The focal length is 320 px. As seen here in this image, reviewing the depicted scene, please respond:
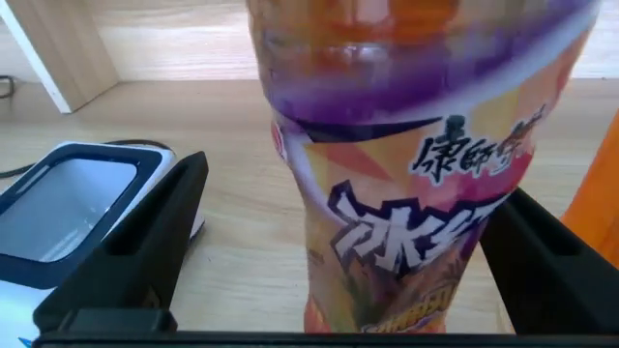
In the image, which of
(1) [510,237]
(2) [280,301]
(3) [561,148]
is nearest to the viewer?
(1) [510,237]

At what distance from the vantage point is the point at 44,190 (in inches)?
7.45

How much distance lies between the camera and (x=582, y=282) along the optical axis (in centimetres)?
6.8

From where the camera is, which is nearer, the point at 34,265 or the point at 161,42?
the point at 34,265

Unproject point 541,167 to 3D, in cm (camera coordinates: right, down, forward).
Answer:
(19.9, -0.5, 26.6)

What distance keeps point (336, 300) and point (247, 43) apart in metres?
0.348

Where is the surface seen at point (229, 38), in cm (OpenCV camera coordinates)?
(-9.2, -16.1, 37.3)

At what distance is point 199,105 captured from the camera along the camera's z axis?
1.335 feet

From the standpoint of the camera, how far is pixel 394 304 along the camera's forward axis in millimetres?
86

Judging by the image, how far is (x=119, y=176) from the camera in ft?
0.623

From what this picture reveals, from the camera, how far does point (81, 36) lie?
0.407 m

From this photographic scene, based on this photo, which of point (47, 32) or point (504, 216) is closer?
point (504, 216)

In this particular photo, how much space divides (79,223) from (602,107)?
0.465 meters

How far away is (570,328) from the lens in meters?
0.066

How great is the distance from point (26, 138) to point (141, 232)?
43.2cm

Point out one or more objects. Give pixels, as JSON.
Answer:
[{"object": "bottle", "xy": [416, 222]}]

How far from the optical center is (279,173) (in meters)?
0.285

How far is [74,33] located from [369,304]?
49.5 cm
